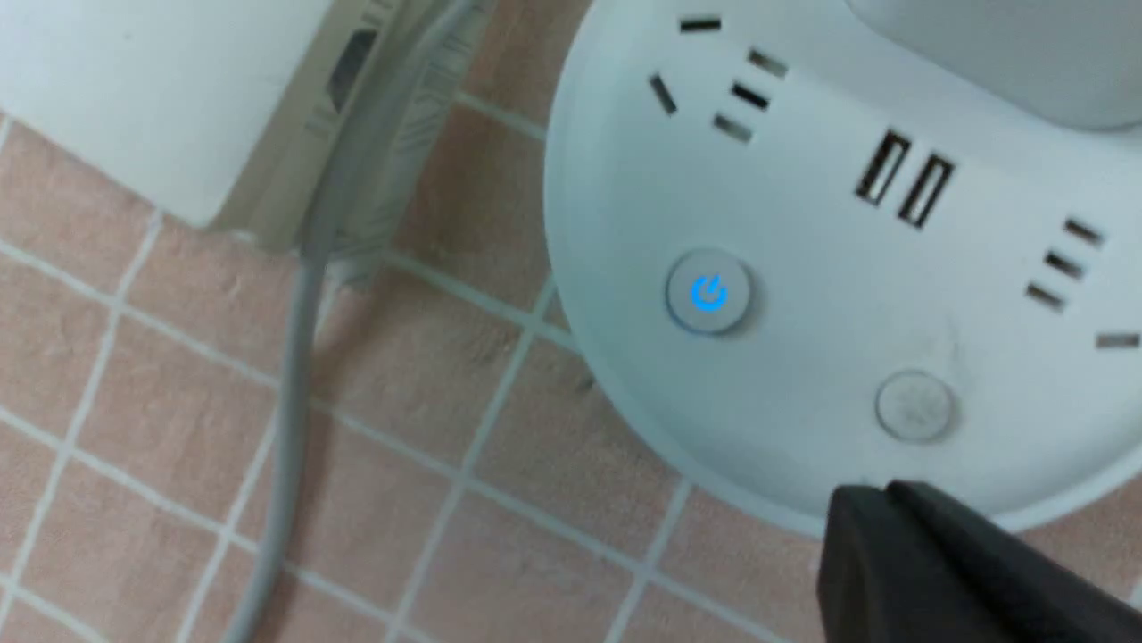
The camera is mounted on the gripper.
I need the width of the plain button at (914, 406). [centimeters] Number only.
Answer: 1.6
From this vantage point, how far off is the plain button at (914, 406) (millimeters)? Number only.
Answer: 155
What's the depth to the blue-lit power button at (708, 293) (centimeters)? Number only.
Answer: 15.8
